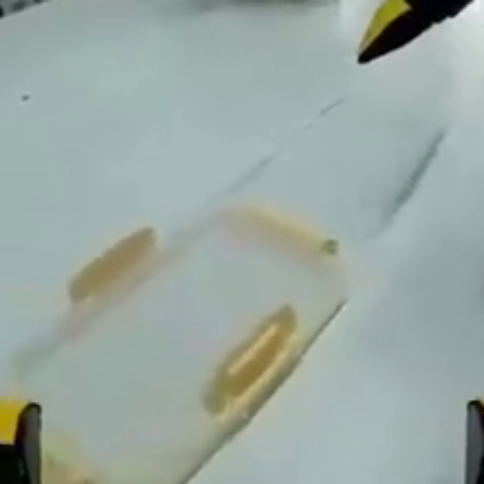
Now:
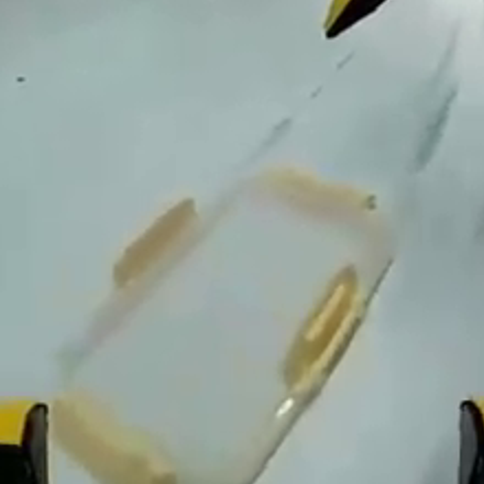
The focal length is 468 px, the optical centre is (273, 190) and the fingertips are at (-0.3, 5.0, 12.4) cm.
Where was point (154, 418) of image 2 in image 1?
[87, 427]
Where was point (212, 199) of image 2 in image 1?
[184, 227]
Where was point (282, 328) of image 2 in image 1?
[220, 359]
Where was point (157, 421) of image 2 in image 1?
[84, 430]
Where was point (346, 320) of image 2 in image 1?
[279, 358]
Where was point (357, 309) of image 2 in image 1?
[294, 348]
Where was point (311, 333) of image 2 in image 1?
[233, 368]
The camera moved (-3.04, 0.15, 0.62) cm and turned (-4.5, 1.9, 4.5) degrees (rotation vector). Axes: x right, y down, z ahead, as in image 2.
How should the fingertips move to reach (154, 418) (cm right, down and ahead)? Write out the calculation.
Same point in image 1: (87, 427)
Lens distortion: too large to triangulate
Depth by eye ~ 18.1 cm
Right of the camera ~ -5.2 cm
Down from the camera ~ 9.9 cm
Offset = (right, down, depth) - fingertips = (-5.2, 9.9, 18.1) - (-0.3, 5.0, 12.4) = (-4.9, 4.9, 5.7) cm
If I closed now, would that point be between the fingertips? no
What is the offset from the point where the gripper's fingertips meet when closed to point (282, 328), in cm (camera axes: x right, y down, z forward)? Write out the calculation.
Same point in image 1: (220, 359)
Lens distortion: small
With the camera's turn undone = (220, 359) rotated by (4.5, -1.9, -4.5) degrees = (217, 323)
Parallax in x = 217 - 282 = -65 px
Pixels from centre = 217 - 273 = -56 px
Depth = (focal length * move right - pixels from centre * move ahead) / parallax = (468 * (-3.04) - (-56) * 0.62) / (-65) = (-1422.72 - (-34.72)) / (-65) = -1388 / (-65) = 21.4 cm
Right of the camera ~ 0.4 cm
Down from the camera ~ 6.5 cm
Offset = (right, down, depth) - fingertips = (0.4, 6.5, 21.4) - (-0.3, 5.0, 12.4) = (0.7, 1.5, 9.0) cm
If I closed now, would that point be between the fingertips? no
